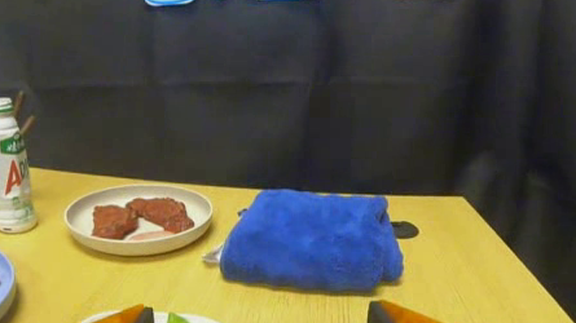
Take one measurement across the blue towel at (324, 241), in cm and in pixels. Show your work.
Physical size ≈ 17.6 cm
Endpoints: (229, 235), (399, 247)
Apparent size = √((399 − 229)² + (247 − 235)²) = 170 px
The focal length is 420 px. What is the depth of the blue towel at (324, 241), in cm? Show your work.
Depth = focal length × physical size ÷ apparent size = 420 × 17.6 ÷ 170 = 43.5 cm
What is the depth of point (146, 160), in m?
0.84
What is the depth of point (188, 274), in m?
0.44
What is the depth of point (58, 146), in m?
0.85
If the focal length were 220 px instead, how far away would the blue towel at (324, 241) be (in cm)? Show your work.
Depth = focal length × physical size ÷ apparent size = 220 × 17.6 ÷ 170 = 22.8 cm
